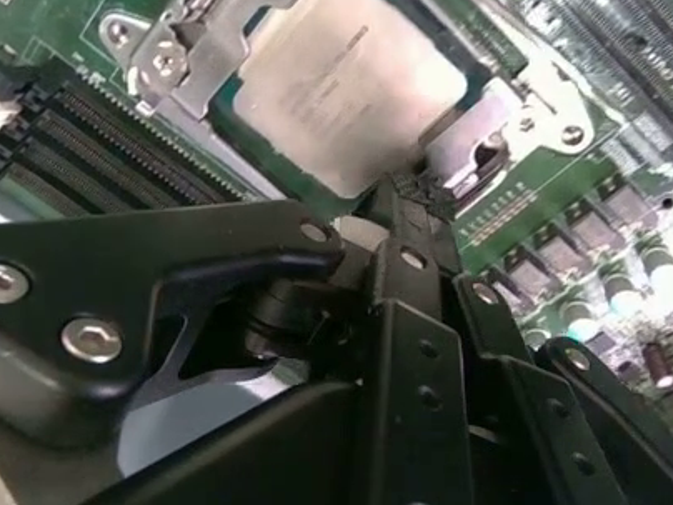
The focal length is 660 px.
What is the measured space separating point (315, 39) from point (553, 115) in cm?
5.7

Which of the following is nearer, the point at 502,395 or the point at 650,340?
the point at 502,395

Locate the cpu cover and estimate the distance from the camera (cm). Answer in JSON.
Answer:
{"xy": [224, 10], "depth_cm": 14.4}

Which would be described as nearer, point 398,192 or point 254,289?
point 254,289

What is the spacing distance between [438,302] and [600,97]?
2.83 inches

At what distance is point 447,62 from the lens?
14.2 centimetres

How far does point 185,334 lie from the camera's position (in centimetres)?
9.7

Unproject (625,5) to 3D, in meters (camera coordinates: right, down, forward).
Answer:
(0.061, -0.052, 0.136)

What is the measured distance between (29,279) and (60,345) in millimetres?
11

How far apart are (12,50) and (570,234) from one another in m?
0.146

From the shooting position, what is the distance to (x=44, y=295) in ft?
0.240

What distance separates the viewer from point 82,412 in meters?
0.067

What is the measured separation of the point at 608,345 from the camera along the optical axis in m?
0.192

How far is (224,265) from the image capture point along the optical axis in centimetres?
9.4

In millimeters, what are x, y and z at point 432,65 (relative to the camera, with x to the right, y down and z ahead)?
(21, -40, 142)

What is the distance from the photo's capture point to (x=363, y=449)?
7.2 cm

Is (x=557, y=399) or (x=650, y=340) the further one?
(x=650, y=340)

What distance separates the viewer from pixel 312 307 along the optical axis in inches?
4.32
